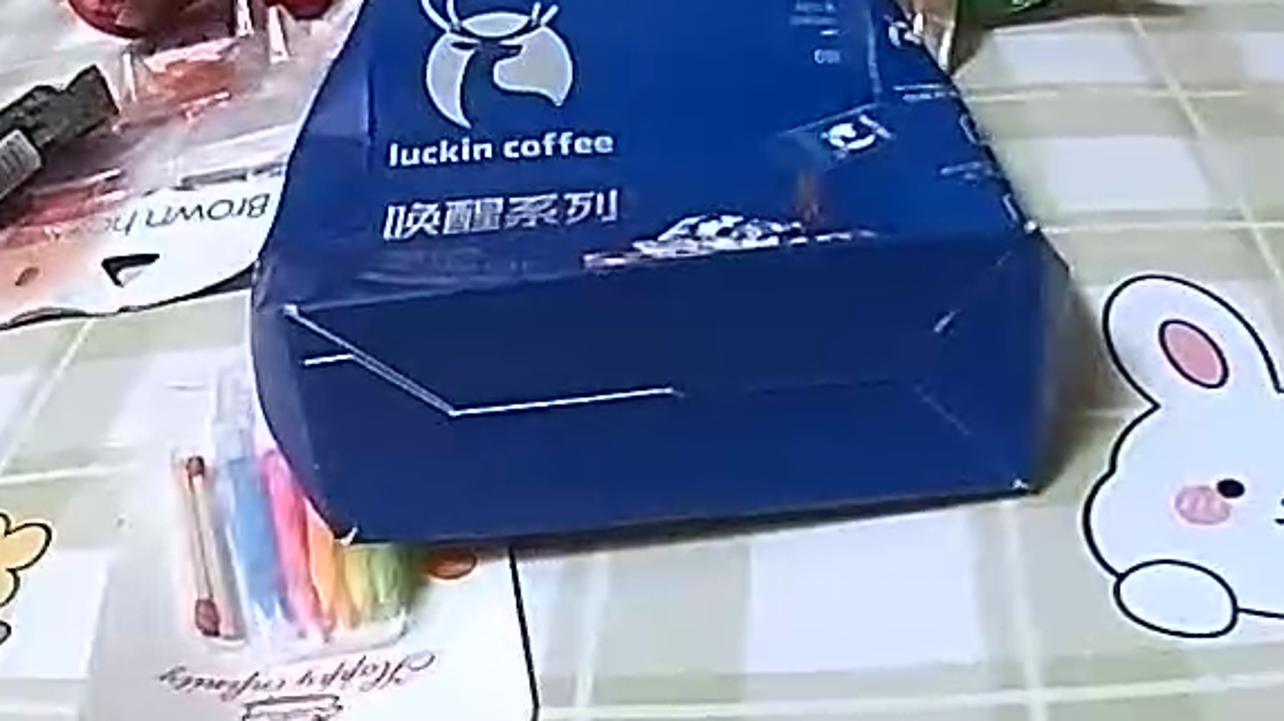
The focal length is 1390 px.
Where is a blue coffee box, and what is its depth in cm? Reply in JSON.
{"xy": [497, 358], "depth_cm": 20.3}
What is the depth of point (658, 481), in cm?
21.4
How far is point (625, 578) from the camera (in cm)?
21.9
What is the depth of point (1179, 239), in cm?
26.1
